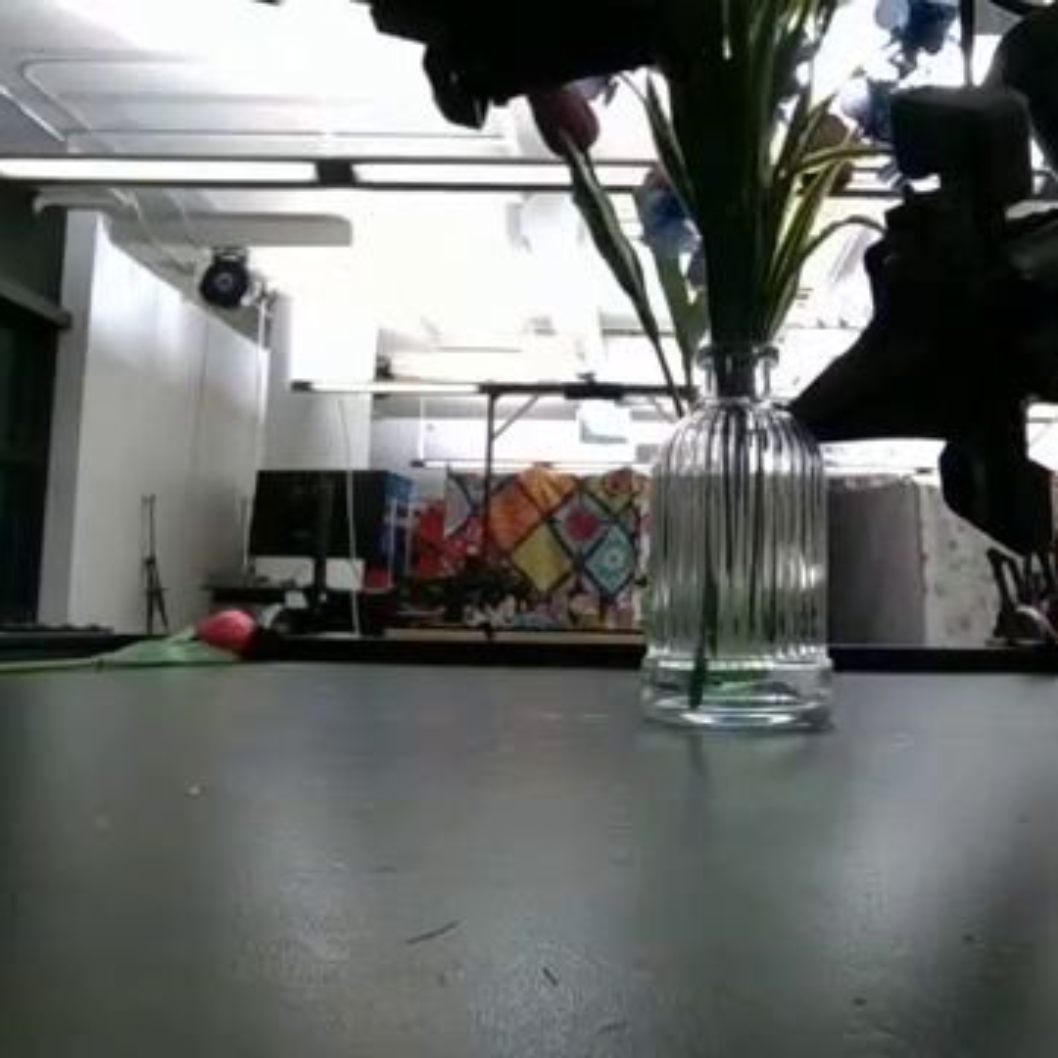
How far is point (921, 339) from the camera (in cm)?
33.9
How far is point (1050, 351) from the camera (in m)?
0.346
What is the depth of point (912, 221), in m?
0.398
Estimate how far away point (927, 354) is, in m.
0.332
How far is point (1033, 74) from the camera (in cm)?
38.1
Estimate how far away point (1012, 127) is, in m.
0.294
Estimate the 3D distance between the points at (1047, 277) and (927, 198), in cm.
7.1
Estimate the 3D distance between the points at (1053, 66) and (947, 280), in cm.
11.7
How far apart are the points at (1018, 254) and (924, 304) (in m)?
0.039
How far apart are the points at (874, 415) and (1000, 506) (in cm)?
9.4
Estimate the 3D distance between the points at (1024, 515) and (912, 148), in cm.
14.5
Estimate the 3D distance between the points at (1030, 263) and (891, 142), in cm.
6.6
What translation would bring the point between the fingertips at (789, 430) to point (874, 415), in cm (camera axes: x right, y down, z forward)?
3.0, -0.5, -0.4
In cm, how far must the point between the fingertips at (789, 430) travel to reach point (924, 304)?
6.7
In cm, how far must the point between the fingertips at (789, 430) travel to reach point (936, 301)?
6.9
